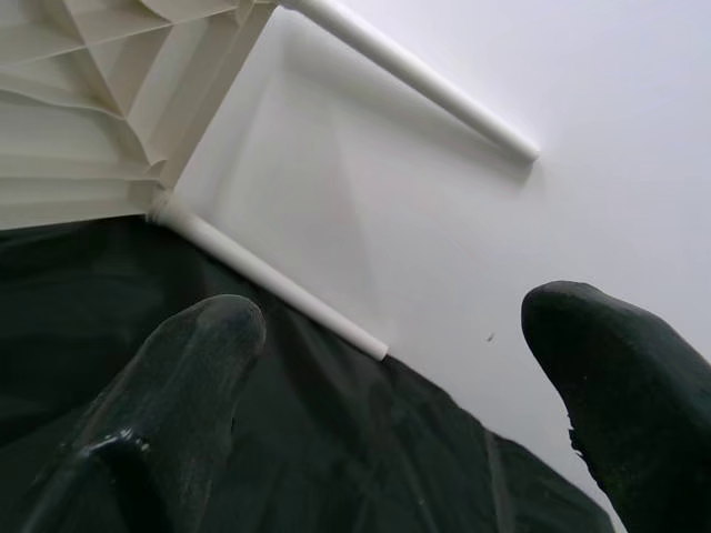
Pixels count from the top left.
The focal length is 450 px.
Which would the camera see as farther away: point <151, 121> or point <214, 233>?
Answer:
point <214, 233>
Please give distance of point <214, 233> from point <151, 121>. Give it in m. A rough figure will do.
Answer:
0.18
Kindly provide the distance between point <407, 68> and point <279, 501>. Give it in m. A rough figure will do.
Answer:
0.45
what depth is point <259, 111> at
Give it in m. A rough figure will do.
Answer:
0.63
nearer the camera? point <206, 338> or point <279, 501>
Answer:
point <206, 338>
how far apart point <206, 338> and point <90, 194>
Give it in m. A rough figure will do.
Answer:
0.46
